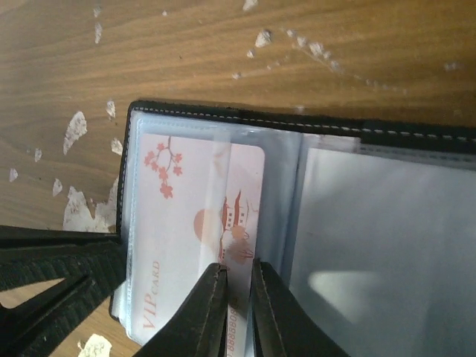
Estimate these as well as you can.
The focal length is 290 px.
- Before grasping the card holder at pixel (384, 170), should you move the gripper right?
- yes
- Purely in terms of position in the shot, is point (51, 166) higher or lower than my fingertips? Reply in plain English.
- In the shot, point (51, 166) appears higher than the fingertips.
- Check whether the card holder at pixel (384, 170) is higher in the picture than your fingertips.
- Yes.
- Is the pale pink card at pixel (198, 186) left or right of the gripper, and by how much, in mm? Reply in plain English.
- Lining my fingers up with the pale pink card at pixel (198, 186) takes a sideways move of 14 mm left.
